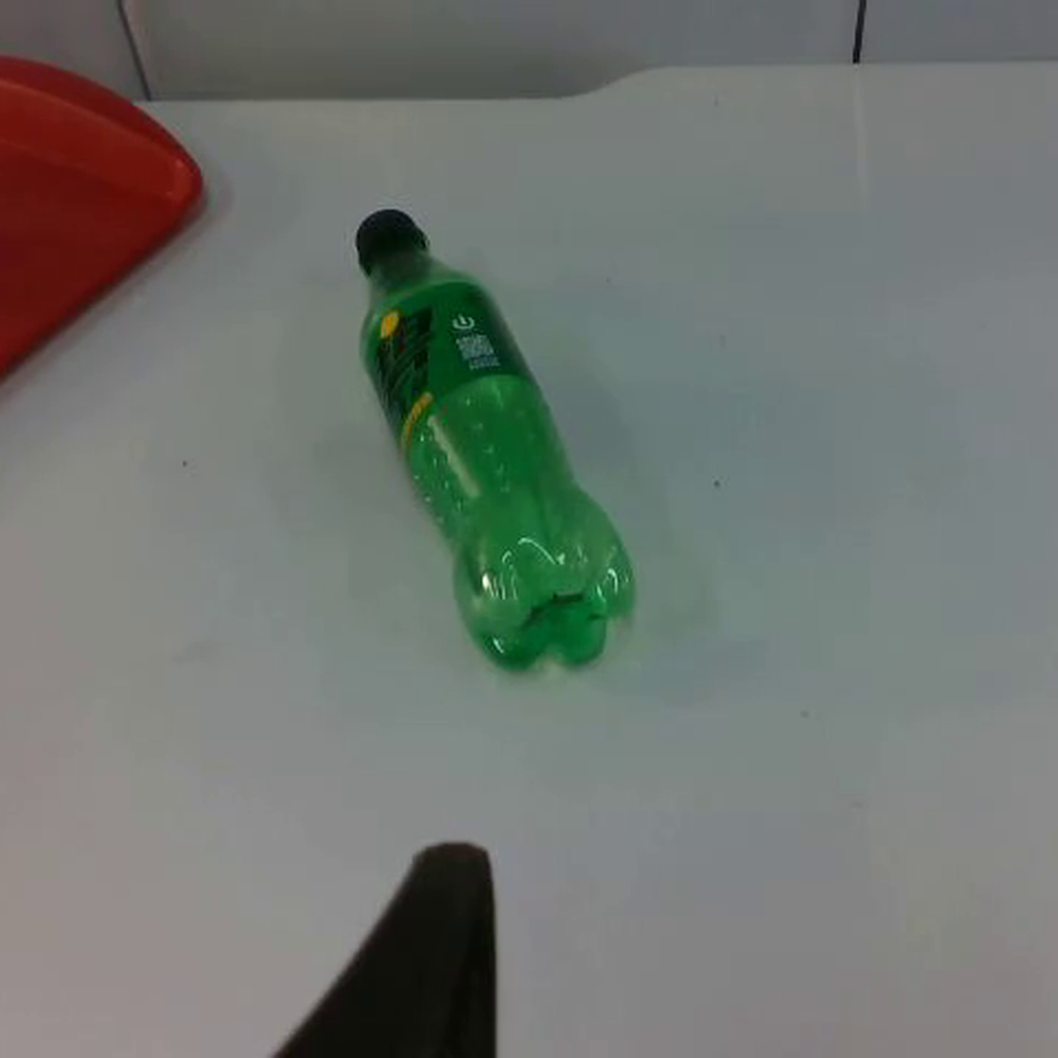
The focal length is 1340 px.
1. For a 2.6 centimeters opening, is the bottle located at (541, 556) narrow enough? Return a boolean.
False
